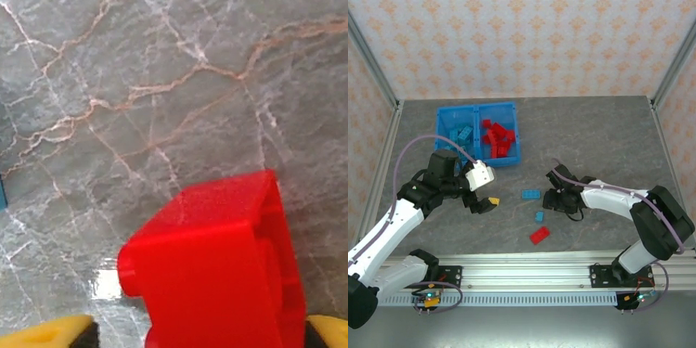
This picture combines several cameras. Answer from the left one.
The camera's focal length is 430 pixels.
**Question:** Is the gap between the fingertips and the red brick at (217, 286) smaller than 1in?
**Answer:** no

